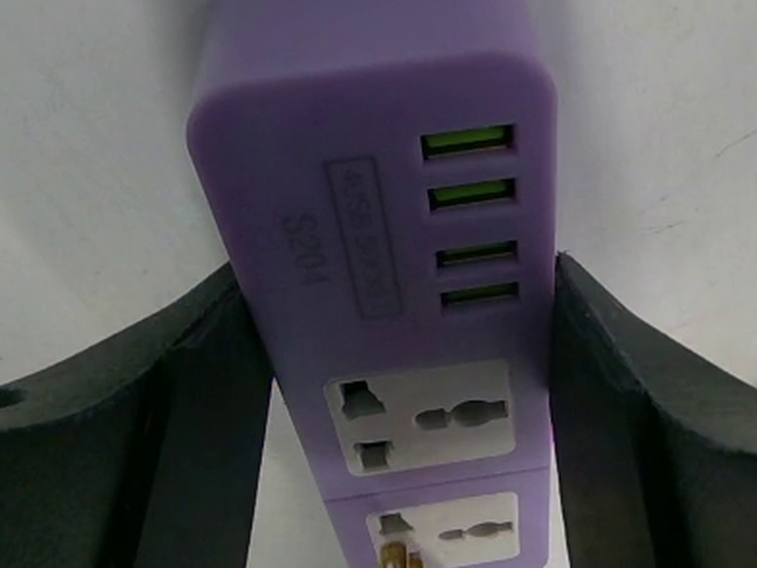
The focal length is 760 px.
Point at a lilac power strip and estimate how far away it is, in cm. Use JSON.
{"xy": [370, 122], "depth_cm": 9.2}
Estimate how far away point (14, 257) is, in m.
0.139
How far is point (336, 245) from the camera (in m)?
0.104
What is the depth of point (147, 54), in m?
0.116
